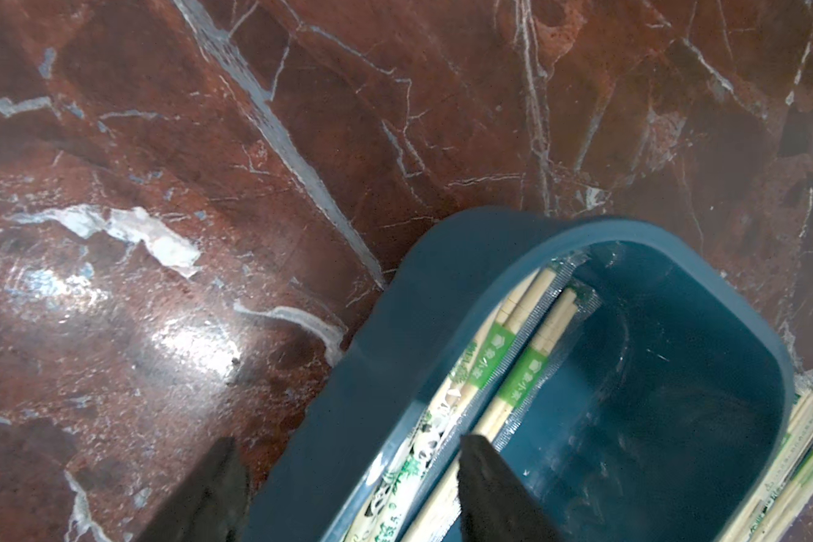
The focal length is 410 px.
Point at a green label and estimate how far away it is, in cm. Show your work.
Pixel: (497, 344)
Edges: (474, 385), (505, 328)
Span in the image = √((505 - 474)² + (385 - 328)²) = 65 px
Physical span ≈ 2.6 cm
Distance from the camera = focal length × physical span / span in the image = 410 × 2.6 / 65 = 16.4 cm
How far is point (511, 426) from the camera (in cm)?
20.0
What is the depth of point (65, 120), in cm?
12.3
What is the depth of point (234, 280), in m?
0.150
